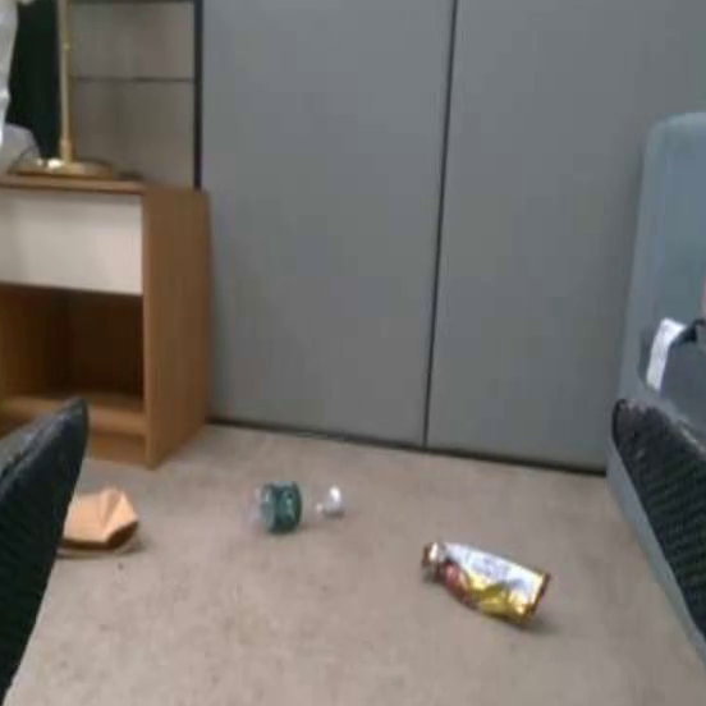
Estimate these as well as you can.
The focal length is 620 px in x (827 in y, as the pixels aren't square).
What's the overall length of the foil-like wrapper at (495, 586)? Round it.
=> 7 in
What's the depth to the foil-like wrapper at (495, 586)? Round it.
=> 34 in
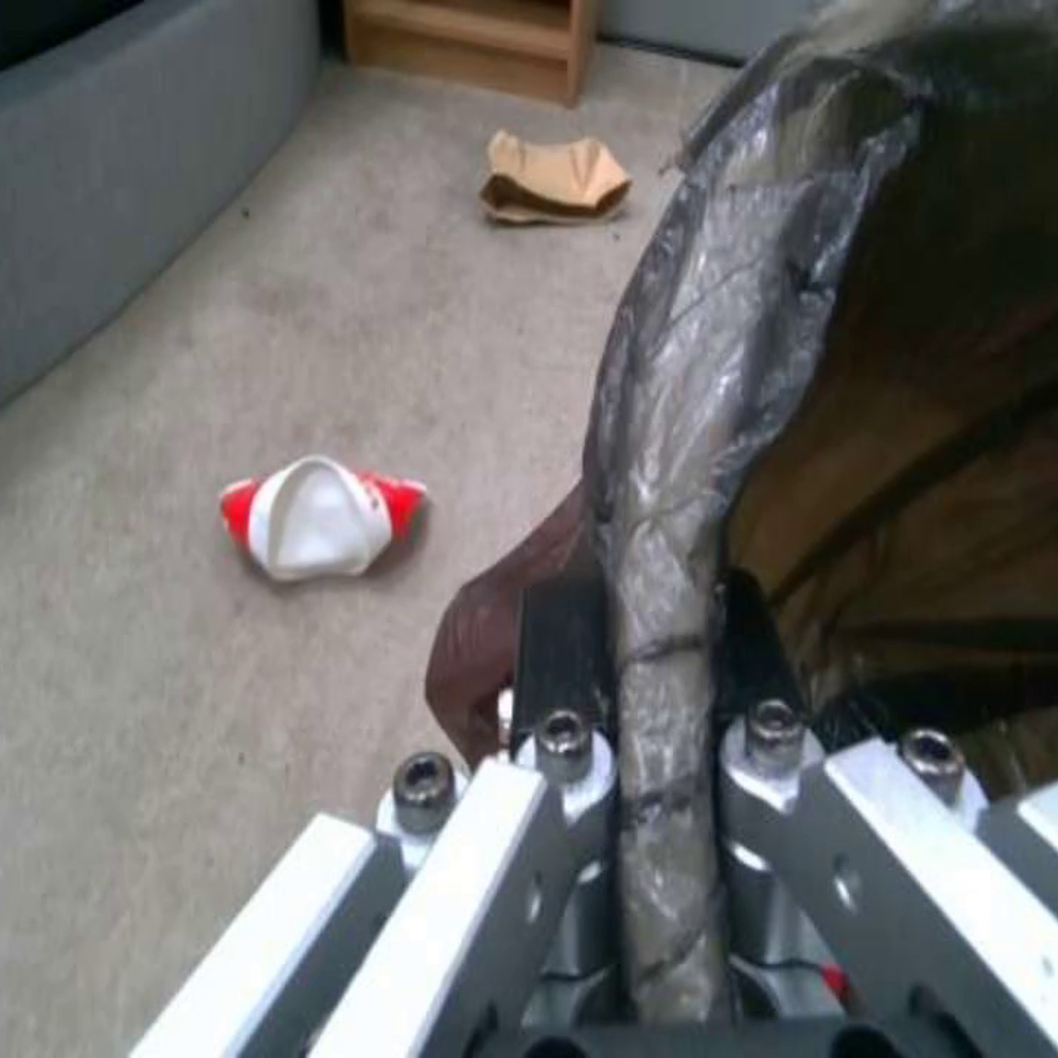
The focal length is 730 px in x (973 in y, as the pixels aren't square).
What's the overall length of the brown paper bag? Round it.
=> 7 in
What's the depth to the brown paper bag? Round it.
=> 38 in
